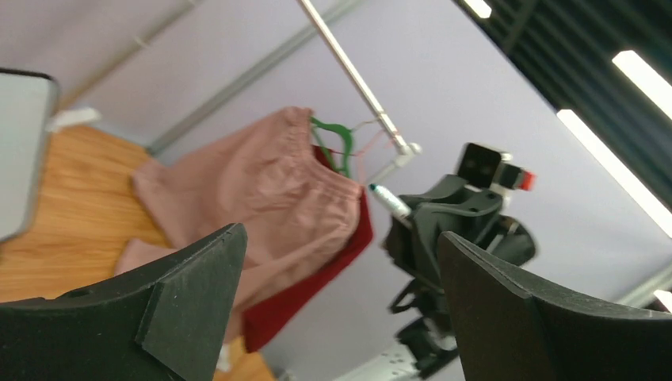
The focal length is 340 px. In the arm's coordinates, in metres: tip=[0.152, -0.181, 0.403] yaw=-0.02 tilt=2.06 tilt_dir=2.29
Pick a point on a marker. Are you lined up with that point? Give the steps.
Marker: at (388, 198)
Where the gripper would land if lowered straight down: below the image
Offset right in the image ~ 0.005 m
Offset up in the image ~ 0.053 m
Image right, in the arm's axes = (cos(yaw), sin(yaw)) = (cos(-0.02), sin(-0.02)) = (1.000, -0.020)
Image up, in the arm's axes = (-sin(yaw), cos(yaw)) = (0.020, 1.000)
Move = offset right * image right + offset up * image up = 0.005 * (1.000, -0.020) + 0.053 * (0.020, 1.000) = (0.006, 0.053) m
New position = tip + move = (0.152, -0.181) + (0.006, 0.053) = (0.158, -0.128) m
Length of the move = sqrt(0.006**2 + 0.053**2) = 0.053 m
Lined up (within 0.02 m)? 0.053 >= 0.02, so no
